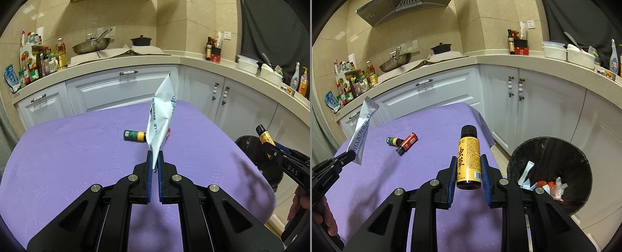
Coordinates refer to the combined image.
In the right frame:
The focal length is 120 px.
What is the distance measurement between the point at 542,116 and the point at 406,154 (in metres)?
0.549

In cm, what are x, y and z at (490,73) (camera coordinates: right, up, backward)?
(14.1, 38.1, -71.7)

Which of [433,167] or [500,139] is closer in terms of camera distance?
[433,167]

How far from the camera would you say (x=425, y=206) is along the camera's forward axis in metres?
0.054

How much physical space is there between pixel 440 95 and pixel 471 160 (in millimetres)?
782

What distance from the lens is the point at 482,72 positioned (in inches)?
31.43

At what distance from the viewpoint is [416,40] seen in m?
0.848

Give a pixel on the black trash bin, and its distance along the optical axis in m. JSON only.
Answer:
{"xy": [550, 149], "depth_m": 0.335}

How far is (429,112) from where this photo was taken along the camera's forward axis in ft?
1.477

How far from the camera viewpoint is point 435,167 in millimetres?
229

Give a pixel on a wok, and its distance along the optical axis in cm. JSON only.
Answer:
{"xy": [395, 61], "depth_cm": 67.8}

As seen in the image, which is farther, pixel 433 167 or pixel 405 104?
pixel 405 104

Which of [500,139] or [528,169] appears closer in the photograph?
[528,169]

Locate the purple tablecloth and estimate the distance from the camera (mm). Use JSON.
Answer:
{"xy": [428, 135], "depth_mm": 326}

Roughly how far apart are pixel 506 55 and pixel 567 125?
0.424 m

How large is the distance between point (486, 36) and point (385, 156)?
3.402 ft

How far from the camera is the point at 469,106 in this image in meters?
0.459

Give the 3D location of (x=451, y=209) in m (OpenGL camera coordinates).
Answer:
(-0.028, -0.123, -0.156)

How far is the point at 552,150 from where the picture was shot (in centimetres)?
33.3

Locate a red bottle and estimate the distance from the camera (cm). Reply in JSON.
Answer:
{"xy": [408, 143], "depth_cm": 28.6}

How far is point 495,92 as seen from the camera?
2.505ft

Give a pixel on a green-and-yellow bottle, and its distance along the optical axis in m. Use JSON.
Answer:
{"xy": [393, 141], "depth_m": 0.300}

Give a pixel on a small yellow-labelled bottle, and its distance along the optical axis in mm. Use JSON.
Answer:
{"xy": [469, 161], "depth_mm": 105}
